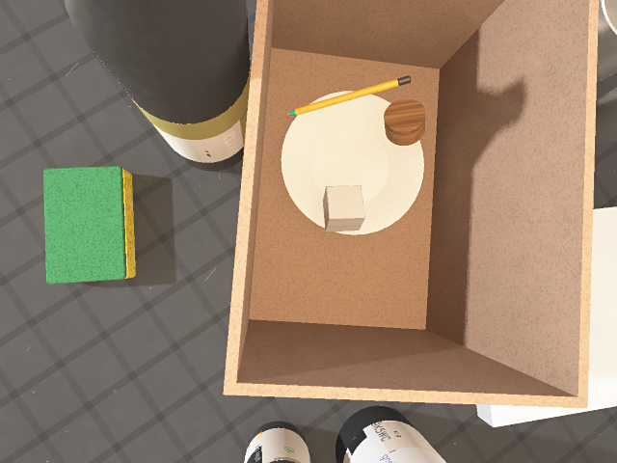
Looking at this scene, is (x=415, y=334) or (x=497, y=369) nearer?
(x=497, y=369)

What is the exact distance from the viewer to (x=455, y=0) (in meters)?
0.346

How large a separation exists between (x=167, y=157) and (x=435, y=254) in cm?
29.6

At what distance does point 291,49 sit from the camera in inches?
17.61

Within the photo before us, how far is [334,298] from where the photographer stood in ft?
1.436

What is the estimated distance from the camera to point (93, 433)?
407 millimetres

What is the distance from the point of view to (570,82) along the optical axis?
0.846 feet

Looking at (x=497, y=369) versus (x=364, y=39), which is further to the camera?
(x=364, y=39)

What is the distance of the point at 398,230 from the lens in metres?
0.450

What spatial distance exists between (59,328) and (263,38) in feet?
1.147

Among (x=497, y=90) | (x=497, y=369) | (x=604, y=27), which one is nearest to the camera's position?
(x=497, y=369)

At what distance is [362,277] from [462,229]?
0.115 m

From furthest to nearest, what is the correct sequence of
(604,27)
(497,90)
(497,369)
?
(604,27)
(497,90)
(497,369)

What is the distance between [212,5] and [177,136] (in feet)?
0.452

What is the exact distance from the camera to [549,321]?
0.851ft

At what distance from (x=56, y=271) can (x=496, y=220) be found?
1.255 ft

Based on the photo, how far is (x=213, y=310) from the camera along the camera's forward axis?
1.398ft

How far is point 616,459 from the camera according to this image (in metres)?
0.465

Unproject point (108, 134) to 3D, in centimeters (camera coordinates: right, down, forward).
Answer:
(-20.4, -9.9, 42.5)

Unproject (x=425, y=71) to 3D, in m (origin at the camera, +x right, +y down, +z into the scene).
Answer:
(0.130, -0.178, 0.465)

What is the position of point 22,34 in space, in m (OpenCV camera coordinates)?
(-0.289, -0.199, 0.422)

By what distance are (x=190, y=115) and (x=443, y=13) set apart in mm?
247
